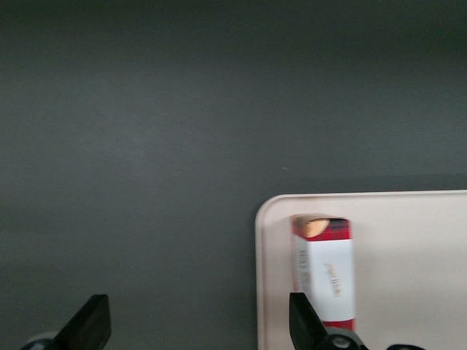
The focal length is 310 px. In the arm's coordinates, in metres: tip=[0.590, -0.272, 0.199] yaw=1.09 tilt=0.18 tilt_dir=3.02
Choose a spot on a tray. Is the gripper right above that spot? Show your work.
Tray: pixel (425, 269)
Going straight down, the gripper lands at: (220, 239)
Gap right in the picture ≈ 0.245 m
Gap up in the picture ≈ -0.037 m
Picture right, in the arm's axes = (cos(yaw), sin(yaw)) = (cos(1.09), sin(1.09)) = (0.462, 0.887)
Picture up, in the arm's axes = (-sin(yaw), cos(yaw)) = (-0.887, 0.462)
Move = gap right × picture right + gap up × picture up = 0.245 × (0.462, 0.887) + (-0.037) × (-0.887, 0.462) = (0.146, 0.200) m
Goal = tip + move = (0.590, -0.272) + (0.146, 0.200) = (0.736, -0.072) m
Distance to move = √(0.146² + 0.200²) = 0.248 m
Lined up (within 0.02 m)? 0.248 ≥ 0.02, so no
